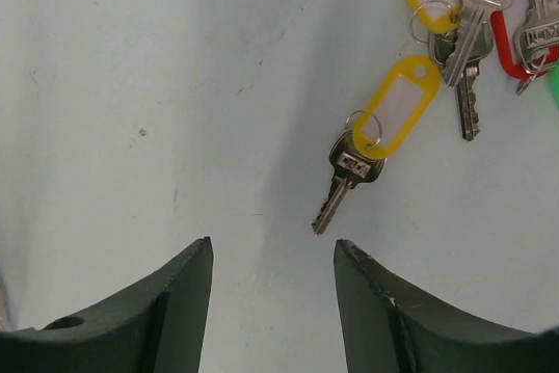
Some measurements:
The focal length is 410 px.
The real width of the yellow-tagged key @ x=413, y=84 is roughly 0.021 metres.
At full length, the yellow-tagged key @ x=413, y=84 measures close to 0.050 metres.
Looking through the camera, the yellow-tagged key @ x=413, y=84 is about 0.178 metres away.
